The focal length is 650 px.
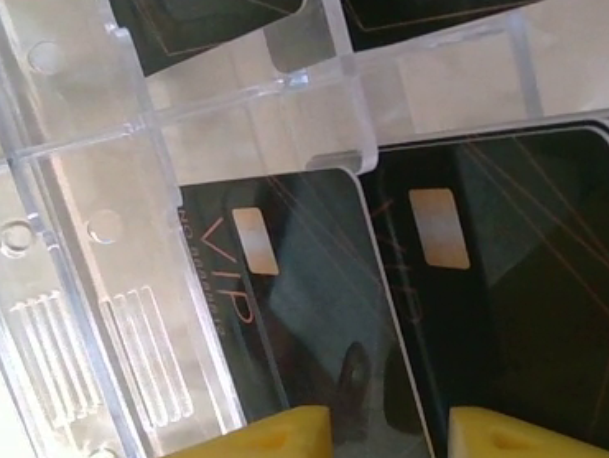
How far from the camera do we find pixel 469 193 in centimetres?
7.8

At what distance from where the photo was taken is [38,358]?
171mm

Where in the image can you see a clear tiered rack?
[25, 201]

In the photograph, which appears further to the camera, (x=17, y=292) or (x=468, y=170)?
(x=17, y=292)

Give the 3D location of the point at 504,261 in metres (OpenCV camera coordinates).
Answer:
(0.024, 0.004, 0.077)

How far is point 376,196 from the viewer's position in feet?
0.295

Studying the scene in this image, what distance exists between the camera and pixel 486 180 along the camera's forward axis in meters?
0.075

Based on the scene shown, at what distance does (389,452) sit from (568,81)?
12.6 centimetres

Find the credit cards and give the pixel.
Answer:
(552, 300)

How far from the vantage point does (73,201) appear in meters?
0.166

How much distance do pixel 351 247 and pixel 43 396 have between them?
0.375 feet

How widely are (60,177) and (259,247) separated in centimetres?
7.7

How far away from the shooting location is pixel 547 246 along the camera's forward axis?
7.2 centimetres

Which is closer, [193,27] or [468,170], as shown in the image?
[468,170]

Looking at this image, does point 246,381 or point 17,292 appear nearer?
point 246,381

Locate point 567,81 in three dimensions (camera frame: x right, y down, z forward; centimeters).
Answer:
(7.6, -4.3, 17.9)

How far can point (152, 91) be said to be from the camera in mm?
161

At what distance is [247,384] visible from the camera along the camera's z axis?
0.427ft
